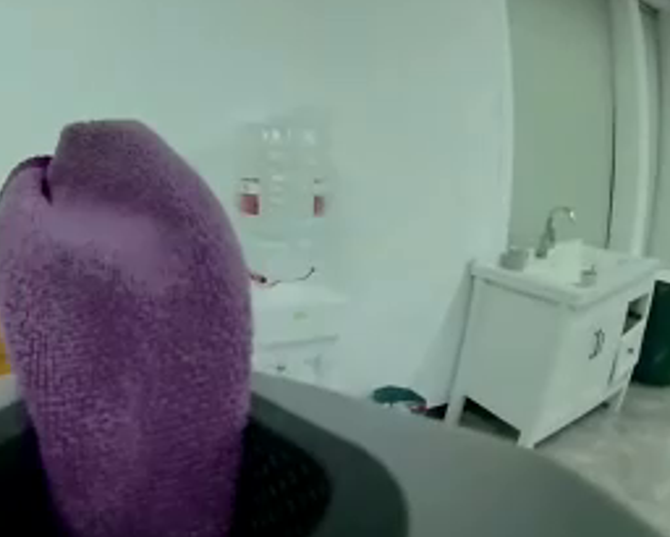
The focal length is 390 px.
Find the distance between the spot at pixel column 215, row 9 and the camera. Roughly is fine.
Approximately 4 ft.
Find the distance between the spot at pixel column 440, row 148 and the camera. Roughly is fine.
Approximately 6 ft.
Find the distance between the spot at pixel column 64, row 19 and the camera. Roughly is fine.
Approximately 3 ft.
Find the distance between the spot at pixel column 378, row 61 and the camera. Roughly is fine.
Approximately 5 ft.
Find the distance between the spot at pixel column 493, row 158 and the camera. Roughly is fine.
Approximately 7 ft.
